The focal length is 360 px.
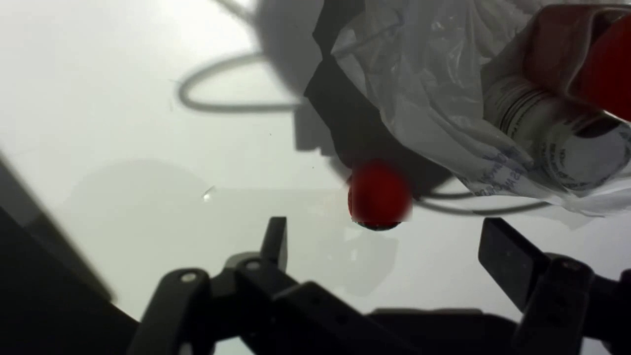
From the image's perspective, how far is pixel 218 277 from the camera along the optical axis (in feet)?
0.385

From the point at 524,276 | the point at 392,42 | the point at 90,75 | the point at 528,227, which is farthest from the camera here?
the point at 528,227

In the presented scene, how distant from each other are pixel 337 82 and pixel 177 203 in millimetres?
156

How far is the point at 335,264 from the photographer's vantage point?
321 millimetres

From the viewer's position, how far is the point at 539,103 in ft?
0.646

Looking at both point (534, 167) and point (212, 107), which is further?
point (212, 107)

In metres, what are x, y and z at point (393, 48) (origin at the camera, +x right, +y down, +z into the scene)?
(0.035, -0.061, 0.168)

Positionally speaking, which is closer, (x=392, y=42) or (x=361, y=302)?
(x=392, y=42)

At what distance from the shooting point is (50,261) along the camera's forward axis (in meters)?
0.307

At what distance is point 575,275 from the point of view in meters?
0.109

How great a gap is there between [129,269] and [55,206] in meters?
0.077

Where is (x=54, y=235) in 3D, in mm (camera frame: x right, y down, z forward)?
(-214, 46, 296)

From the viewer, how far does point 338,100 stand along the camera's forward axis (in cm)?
25.1

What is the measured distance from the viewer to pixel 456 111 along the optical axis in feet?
0.656

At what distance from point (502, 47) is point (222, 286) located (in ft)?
0.719

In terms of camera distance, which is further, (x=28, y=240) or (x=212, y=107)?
(x=28, y=240)

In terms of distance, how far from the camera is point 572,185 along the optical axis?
0.188 meters

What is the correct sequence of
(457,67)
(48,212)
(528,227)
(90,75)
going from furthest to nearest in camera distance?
(528,227), (48,212), (90,75), (457,67)

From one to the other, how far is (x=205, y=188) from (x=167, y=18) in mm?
120

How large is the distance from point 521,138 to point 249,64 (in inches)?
6.70

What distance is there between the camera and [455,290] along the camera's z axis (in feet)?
1.133

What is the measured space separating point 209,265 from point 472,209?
9.02 inches

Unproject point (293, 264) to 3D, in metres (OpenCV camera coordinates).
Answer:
(-0.021, 0.075, 0.319)
